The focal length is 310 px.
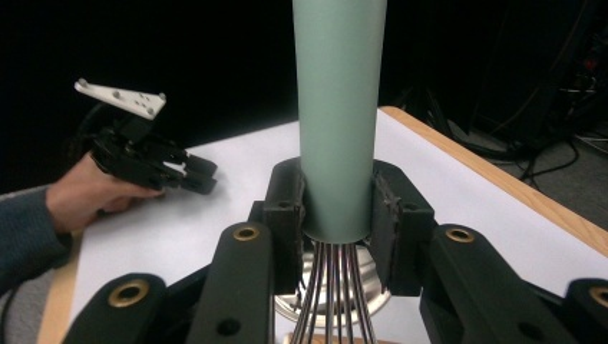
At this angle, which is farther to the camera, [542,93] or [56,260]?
[542,93]

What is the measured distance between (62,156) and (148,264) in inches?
42.62

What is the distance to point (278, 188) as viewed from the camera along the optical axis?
0.089 meters

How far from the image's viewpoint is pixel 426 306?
7.4cm

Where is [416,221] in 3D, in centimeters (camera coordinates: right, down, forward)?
(2.8, 1.2, 7.6)

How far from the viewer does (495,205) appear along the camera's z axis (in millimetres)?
376

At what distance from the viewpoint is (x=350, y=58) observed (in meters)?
0.079

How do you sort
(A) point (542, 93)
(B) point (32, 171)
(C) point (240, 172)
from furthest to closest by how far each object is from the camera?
(A) point (542, 93) > (B) point (32, 171) > (C) point (240, 172)

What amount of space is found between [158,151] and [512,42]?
4.897 ft

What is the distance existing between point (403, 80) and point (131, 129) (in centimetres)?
146.3

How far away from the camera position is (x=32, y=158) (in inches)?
43.07

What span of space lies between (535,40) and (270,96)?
3.568 feet

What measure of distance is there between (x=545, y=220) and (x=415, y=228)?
37.6 cm

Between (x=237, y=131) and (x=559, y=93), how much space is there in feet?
4.550

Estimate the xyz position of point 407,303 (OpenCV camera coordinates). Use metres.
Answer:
(0.096, 0.121, 0.285)

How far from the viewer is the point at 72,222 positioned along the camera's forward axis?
1.147 feet

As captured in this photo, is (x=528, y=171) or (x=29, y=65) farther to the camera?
(x=528, y=171)

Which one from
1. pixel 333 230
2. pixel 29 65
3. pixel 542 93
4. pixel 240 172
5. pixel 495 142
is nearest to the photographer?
pixel 333 230

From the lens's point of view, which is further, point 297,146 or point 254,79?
point 254,79

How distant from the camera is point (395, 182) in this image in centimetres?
9.1

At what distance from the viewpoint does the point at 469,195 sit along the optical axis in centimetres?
39.2

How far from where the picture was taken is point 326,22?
0.076 m

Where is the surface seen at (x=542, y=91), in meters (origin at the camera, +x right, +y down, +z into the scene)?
(0.980, -0.330, 1.267)
